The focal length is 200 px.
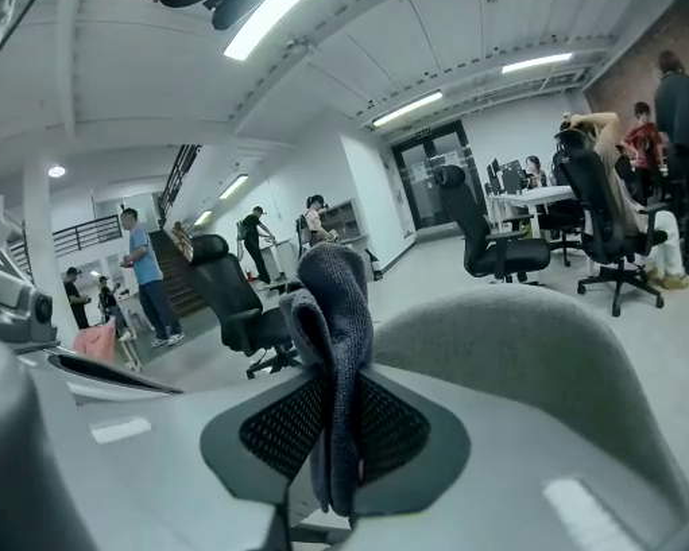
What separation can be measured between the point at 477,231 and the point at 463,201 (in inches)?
9.26

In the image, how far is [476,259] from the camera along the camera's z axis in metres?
1.233

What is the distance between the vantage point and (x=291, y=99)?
2.181 meters

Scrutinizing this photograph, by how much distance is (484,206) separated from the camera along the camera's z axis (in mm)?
3832

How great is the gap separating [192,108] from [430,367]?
3106 mm

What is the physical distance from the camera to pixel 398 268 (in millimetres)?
3260

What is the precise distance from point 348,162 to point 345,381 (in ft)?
10.750

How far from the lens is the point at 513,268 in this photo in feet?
3.336

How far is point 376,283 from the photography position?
9.551 ft

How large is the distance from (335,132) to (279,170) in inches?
53.21

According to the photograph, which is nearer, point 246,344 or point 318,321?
point 318,321

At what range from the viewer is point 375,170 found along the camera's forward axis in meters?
3.583

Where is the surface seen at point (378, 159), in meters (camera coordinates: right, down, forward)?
(0.695, -2.368, 3.787)

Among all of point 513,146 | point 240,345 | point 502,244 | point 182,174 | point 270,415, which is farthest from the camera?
point 182,174

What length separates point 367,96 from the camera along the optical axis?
256.5cm

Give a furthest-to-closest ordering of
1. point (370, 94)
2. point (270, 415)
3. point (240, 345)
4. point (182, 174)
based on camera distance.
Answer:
1. point (182, 174)
2. point (370, 94)
3. point (240, 345)
4. point (270, 415)

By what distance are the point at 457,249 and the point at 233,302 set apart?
330.6cm

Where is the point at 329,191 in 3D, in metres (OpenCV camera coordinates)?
(-0.241, -1.362, 3.160)

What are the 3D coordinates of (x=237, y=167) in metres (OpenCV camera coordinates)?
(-2.216, -2.232, 3.636)

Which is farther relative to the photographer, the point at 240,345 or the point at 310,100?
the point at 310,100

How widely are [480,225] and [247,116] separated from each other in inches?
109.43

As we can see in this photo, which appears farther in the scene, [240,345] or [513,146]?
[513,146]

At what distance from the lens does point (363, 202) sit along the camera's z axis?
302.6 centimetres
